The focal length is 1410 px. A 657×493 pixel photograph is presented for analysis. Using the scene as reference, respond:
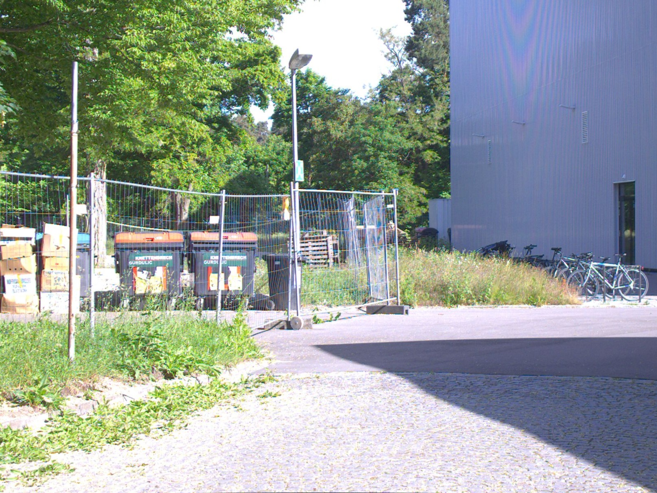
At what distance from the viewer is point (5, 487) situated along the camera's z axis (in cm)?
812

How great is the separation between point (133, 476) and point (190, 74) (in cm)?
1803

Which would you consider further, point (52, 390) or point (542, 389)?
point (542, 389)

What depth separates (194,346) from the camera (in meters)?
14.7

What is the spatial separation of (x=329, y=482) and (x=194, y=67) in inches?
682

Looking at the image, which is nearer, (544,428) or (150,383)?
(544,428)

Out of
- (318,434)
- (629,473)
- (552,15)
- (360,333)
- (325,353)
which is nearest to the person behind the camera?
(629,473)

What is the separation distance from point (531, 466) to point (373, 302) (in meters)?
17.9

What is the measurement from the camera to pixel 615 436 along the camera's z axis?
33.8 feet

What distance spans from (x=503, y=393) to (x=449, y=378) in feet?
3.95

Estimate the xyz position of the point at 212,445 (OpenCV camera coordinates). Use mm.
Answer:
(-810, 1374, 9795)

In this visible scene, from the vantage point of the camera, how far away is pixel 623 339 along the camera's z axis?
60.5 ft

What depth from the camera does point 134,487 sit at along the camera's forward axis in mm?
8241

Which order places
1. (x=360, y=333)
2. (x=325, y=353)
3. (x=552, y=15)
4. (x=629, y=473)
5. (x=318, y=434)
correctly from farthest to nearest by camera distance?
(x=552, y=15) → (x=360, y=333) → (x=325, y=353) → (x=318, y=434) → (x=629, y=473)

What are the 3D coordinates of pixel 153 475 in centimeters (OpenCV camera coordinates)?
(-107, 139, 860)

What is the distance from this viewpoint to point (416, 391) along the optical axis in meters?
12.8

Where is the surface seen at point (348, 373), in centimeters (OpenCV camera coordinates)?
(21, 130, 1454)

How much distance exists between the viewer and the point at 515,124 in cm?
6529

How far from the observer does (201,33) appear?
22725 mm

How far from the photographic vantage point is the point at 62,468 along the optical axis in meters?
8.66

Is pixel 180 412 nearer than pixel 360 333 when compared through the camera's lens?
Yes

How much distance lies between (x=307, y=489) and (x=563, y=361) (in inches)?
316

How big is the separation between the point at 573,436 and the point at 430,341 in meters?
8.22
